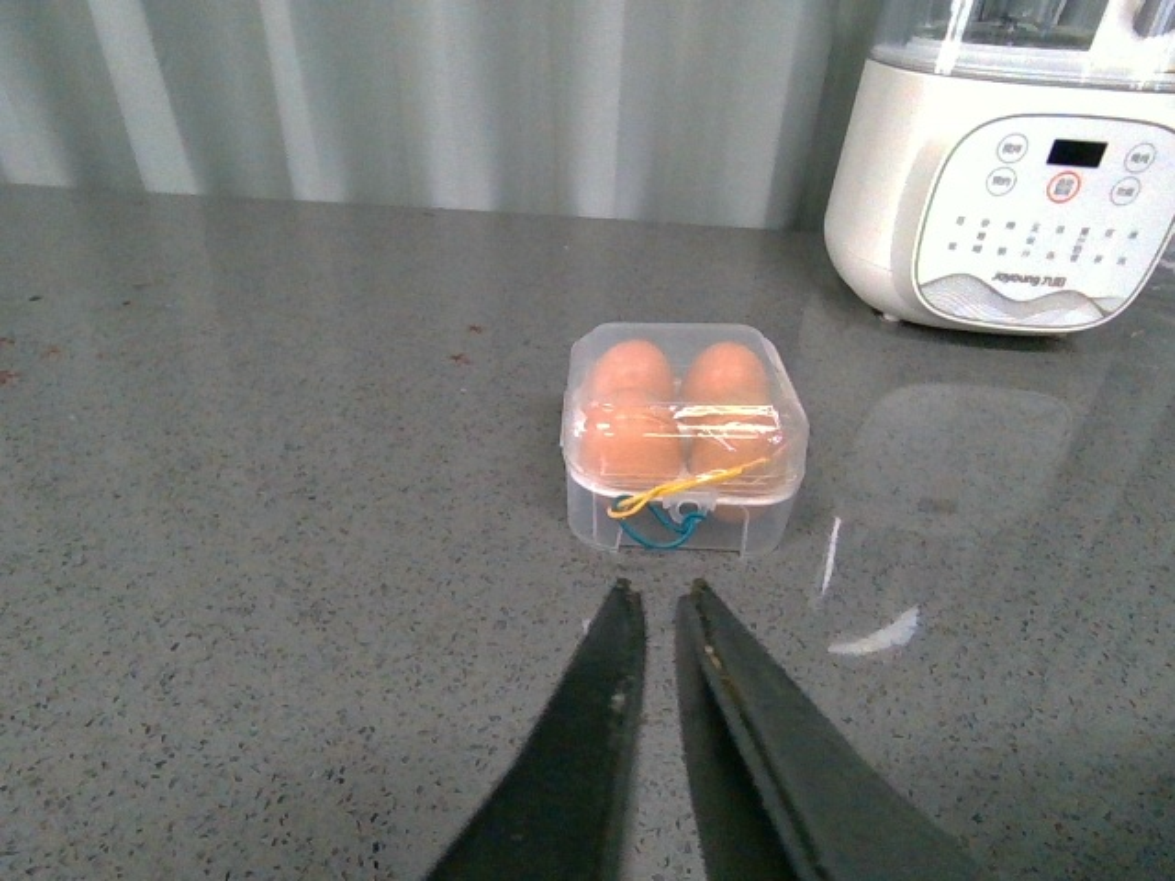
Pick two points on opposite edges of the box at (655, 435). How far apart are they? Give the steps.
True size ≈ 9.7 cm
Edges: (562, 432), (806, 442)
Size in pixels = sqrt((806 - 562)^2 + (442 - 432)^2) = 244 px
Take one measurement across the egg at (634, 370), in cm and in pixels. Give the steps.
True size ≈ 3.7 cm
Edges: (590, 370), (672, 370)
Size in pixels = 672 - 590 = 82 px
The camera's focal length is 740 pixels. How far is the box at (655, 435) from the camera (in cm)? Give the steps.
Distance from the camera = focal length * true size / size in pixels = 740 * 9.7 / 244 = 29.4 cm
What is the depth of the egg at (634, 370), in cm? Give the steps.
Distance from the camera = focal length * true size / size in pixels = 740 * 3.7 / 82 = 33.4 cm
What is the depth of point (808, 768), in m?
0.07
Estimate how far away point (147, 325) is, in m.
0.47
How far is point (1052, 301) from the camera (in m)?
0.47
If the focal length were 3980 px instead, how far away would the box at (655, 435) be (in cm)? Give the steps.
Distance from the camera = focal length * true size / size in pixels = 3980 * 9.7 / 244 = 158.2 cm
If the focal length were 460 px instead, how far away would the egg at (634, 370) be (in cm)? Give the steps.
Distance from the camera = focal length * true size / size in pixels = 460 * 3.7 / 82 = 20.8 cm
